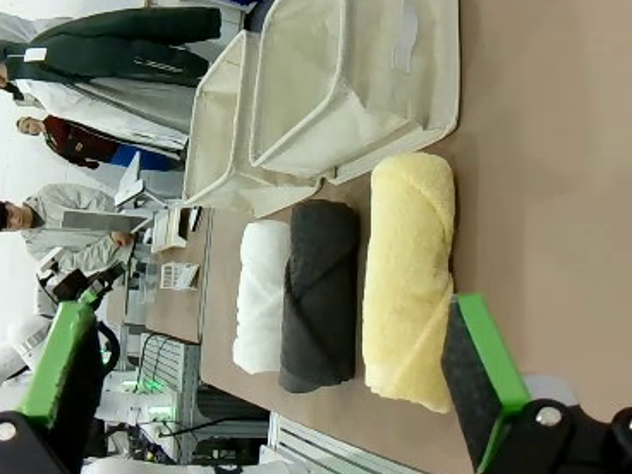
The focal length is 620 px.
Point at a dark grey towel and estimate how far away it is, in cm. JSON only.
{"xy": [322, 273], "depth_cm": 67.7}
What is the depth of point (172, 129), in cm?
232.5
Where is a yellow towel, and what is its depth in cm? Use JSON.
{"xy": [413, 208], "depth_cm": 53.0}
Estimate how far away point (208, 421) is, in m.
2.041
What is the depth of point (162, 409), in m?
2.088
